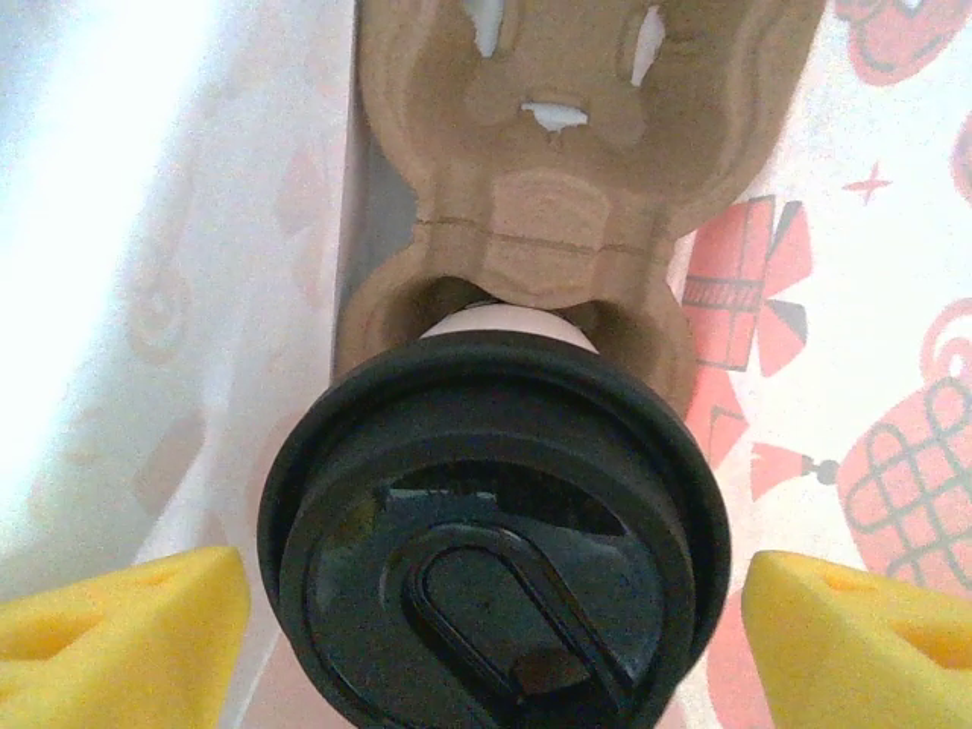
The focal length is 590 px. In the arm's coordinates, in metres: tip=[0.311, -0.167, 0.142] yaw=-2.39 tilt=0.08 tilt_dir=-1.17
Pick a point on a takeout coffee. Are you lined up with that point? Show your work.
Takeout coffee: pixel (486, 517)
Going straight down, the gripper lands at: (493, 580)
Error right in the picture: about 0.000 m
Error up in the picture: about 0.013 m
Picture right, in the arm's axes = (cos(yaw), sin(yaw)) = (cos(-2.39), sin(-2.39)) = (-0.731, -0.683)
Picture up, in the arm's axes = (-sin(yaw), cos(yaw)) = (0.683, -0.731)
Move = error right * picture right + error up * picture up = 0.000 * (-0.731, -0.683) + 0.013 * (0.683, -0.731) = (0.009, -0.010) m
Goal = tip + move = (0.311, -0.167) + (0.009, -0.010) = (0.320, -0.177) m
Distance to move = sqrt(0.009^2 + (-0.010)^2) = 0.013 m
Lined up (within 0.02 m)? 0.013 < 0.02, so yes
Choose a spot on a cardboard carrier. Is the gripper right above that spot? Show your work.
Cardboard carrier: pixel (577, 152)
Going straight down, the gripper lands at: (493, 580)
Error right in the picture: about 0.026 m
Error up in the picture: about 0.057 m
Picture right, in the arm's axes = (cos(yaw), sin(yaw)) = (cos(-2.39), sin(-2.39)) = (-0.731, -0.683)
Picture up, in the arm's axes = (-sin(yaw), cos(yaw)) = (0.683, -0.731)
Move = error right * picture right + error up * picture up = 0.026 * (-0.731, -0.683) + 0.057 * (0.683, -0.731) = (0.020, -0.059) m
Goal = tip + move = (0.311, -0.167) + (0.020, -0.059) = (0.331, -0.226) m
Distance to move = sqrt(0.020^2 + (-0.059)^2) = 0.062 m
Lined up (within 0.02 m)? 0.062 >= 0.02, so no
